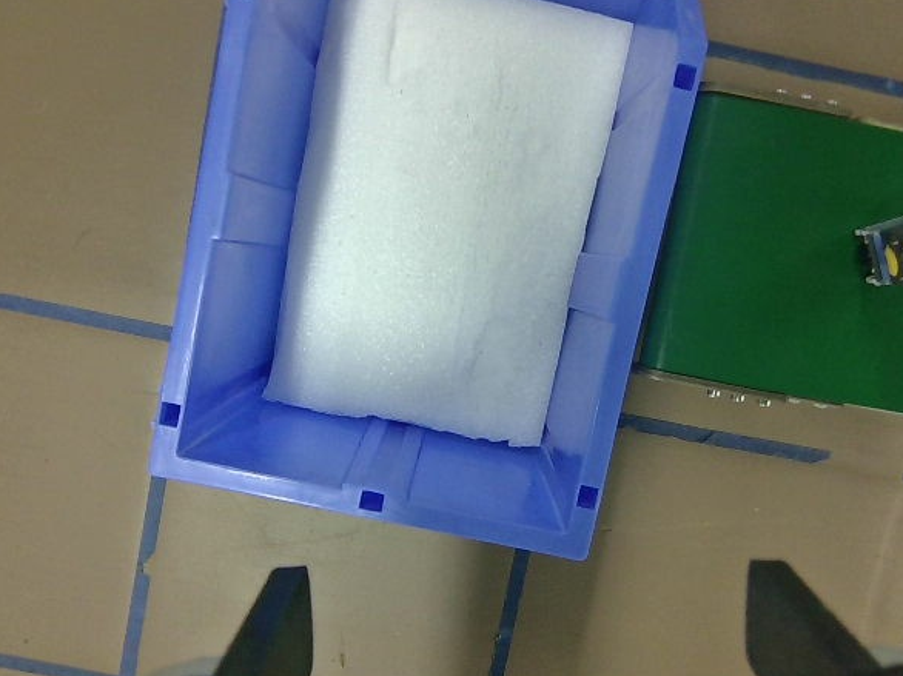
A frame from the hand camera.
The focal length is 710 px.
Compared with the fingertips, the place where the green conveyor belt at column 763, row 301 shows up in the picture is higher.
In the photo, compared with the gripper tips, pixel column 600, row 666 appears lower.
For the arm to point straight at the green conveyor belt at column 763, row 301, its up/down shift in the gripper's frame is 4.5 cm up.
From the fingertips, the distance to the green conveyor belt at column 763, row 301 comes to 27.5 cm.
